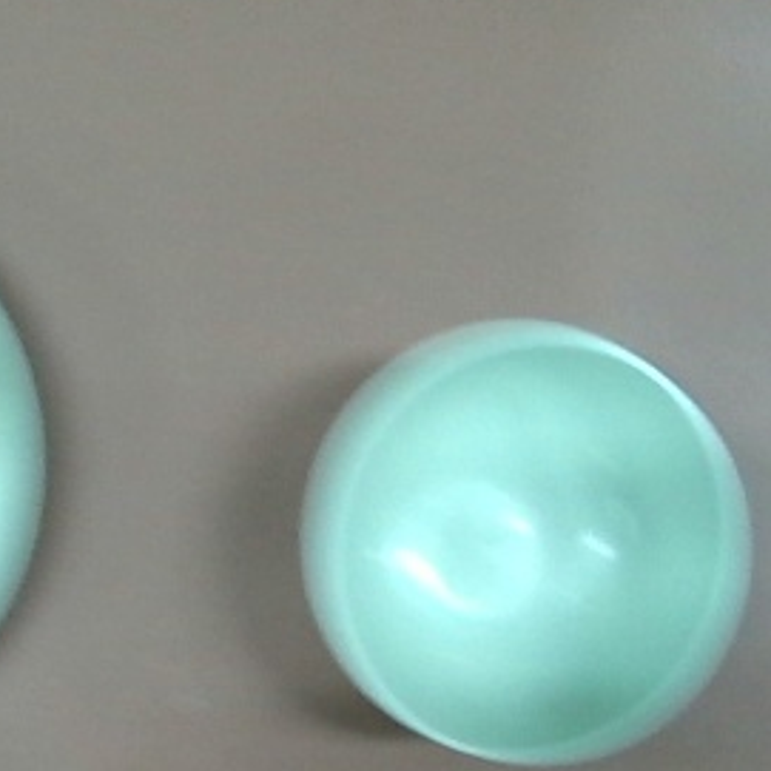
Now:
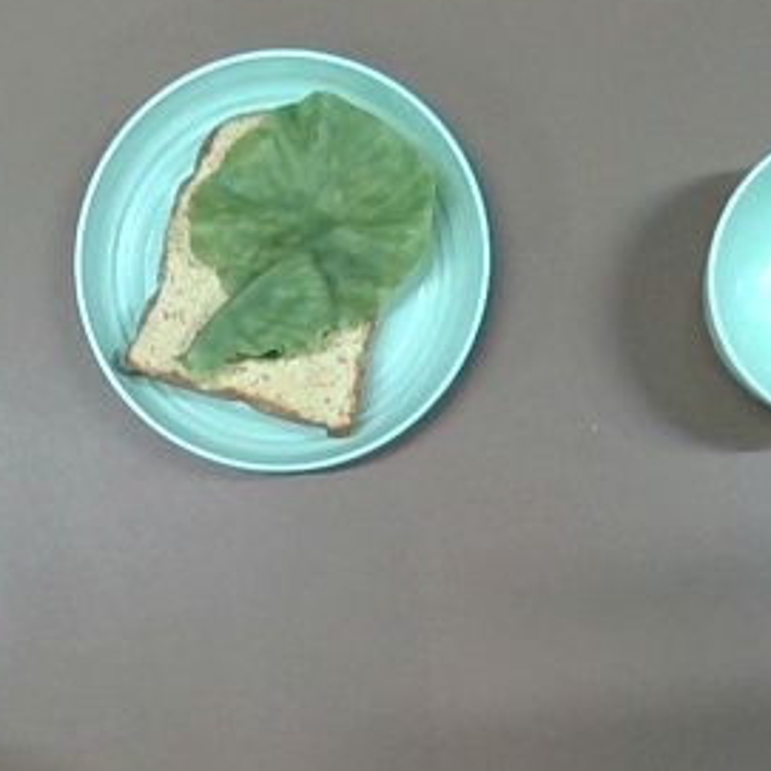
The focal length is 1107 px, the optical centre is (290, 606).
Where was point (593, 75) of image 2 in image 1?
[205, 208]
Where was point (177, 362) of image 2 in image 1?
out of view
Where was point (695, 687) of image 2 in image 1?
out of view
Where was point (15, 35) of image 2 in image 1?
out of view
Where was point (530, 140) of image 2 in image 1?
[112, 293]
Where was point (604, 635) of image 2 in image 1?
out of view
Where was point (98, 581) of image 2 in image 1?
out of view
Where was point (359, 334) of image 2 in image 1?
out of view
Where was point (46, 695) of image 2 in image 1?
out of view
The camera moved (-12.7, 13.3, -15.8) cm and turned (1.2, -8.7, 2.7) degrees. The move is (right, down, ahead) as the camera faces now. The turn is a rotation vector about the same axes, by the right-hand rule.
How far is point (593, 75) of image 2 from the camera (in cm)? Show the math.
Same point in image 1: (205, 208)
Lens distortion: small
Corrected for the turn = (205, 208) rotated by (-1.2, 8.7, -2.7) degrees = (355, 235)
Shift in x = 355 - 593 = -238 px
Pixels from centre = 355 - 290 = 65 px
Depth = (focal length · move right - pixels from centre · move ahead) / shift = (1107 · (-12.7) - 65 · (-15.8)) / (-238) = (-14058.9 - (-1027)) / (-238) = -13031.9 / (-238) = 54.8 cm
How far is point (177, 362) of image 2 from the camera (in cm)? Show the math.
Same point in image 1: out of view, so can't triangulate
Estimated depth ≈ 53.7 cm
